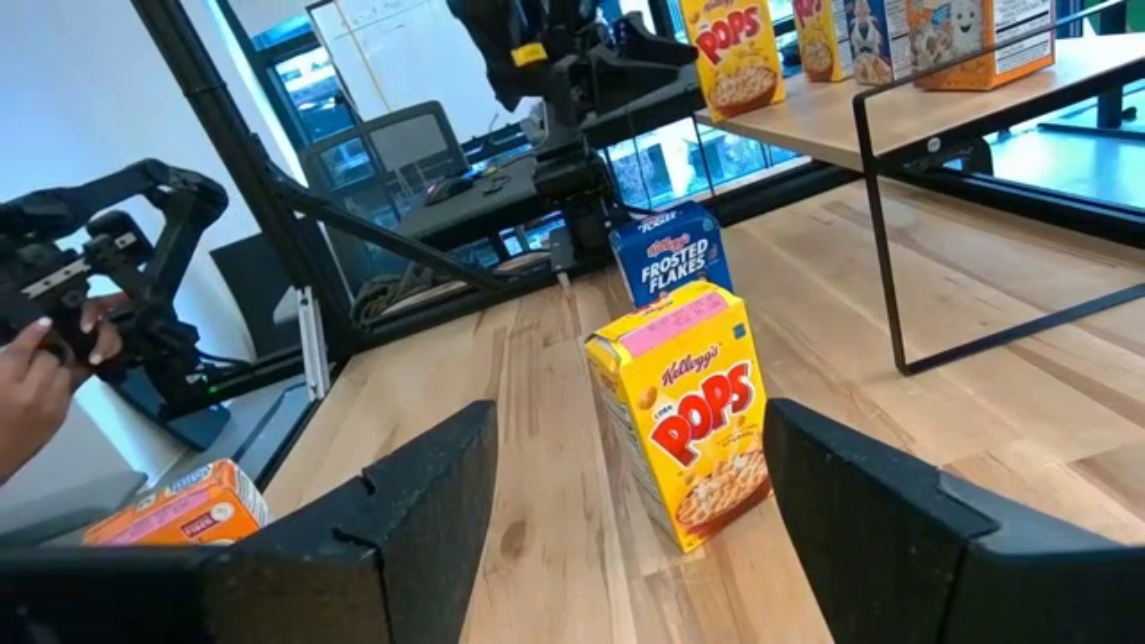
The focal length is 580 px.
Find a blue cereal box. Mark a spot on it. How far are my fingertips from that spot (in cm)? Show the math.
Where the fingertips would meet: at (640, 422), depth: about 10.9 cm
Blue cereal box: at (666, 247), depth: about 41.7 cm
Ahead = object depth - fingertip depth = 41.7 - 10.9 = 30.8 cm
Right of the fingertips: about 4.9 cm
Down from the fingertips: about -7.3 cm
Distance = sqrt(ahead^2 + right^2 + down^2) = sqrt(30.8^2 + 4.9^2 + (-7.3)^2) = 32.0 cm
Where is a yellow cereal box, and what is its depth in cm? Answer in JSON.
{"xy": [677, 378], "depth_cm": 27.5}
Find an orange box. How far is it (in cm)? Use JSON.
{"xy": [208, 508], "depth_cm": 27.8}
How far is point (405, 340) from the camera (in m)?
0.766
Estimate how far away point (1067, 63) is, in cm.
34.2
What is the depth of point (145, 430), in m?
2.860
